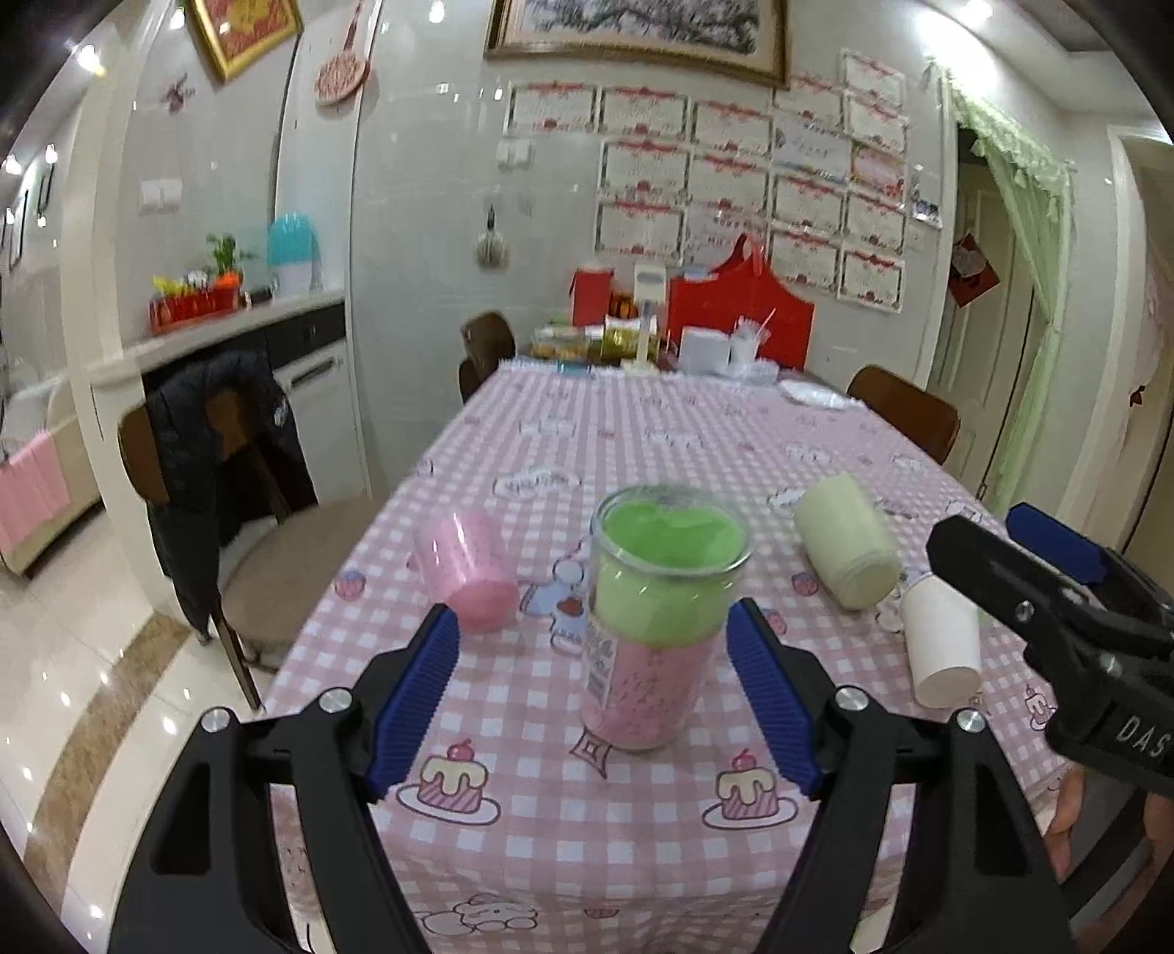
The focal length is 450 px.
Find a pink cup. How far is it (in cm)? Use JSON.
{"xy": [467, 564], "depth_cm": 27.6}
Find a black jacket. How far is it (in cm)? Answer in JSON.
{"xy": [213, 498], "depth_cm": 65.4}
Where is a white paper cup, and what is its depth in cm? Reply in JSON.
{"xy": [939, 617], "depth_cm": 24.5}
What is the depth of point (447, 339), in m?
1.39
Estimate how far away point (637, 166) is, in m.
1.11
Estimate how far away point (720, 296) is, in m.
1.12
